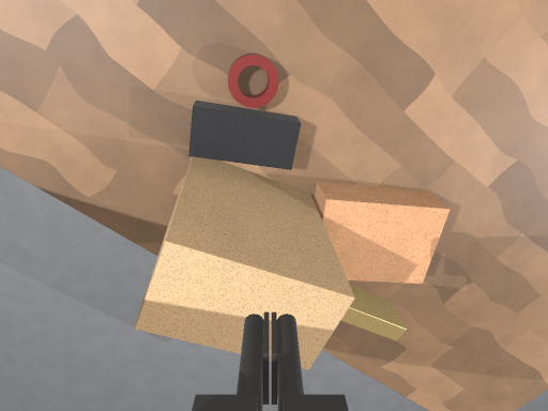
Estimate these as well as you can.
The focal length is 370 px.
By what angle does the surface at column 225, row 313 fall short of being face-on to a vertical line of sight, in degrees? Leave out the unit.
0
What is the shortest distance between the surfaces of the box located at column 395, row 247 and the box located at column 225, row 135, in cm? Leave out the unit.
4.6
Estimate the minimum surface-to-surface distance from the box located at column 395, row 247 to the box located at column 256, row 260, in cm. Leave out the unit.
0.5
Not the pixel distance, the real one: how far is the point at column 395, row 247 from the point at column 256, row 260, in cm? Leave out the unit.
23.2
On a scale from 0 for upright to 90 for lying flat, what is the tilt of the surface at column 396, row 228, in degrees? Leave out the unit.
90
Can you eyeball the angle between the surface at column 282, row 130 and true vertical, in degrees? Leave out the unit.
90
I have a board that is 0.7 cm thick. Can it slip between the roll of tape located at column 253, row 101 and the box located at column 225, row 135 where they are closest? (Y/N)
N
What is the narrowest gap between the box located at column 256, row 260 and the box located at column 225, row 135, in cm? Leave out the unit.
0.4
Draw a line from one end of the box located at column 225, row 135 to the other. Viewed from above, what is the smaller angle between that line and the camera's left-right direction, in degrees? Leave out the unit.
10
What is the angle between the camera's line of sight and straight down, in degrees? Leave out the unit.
27
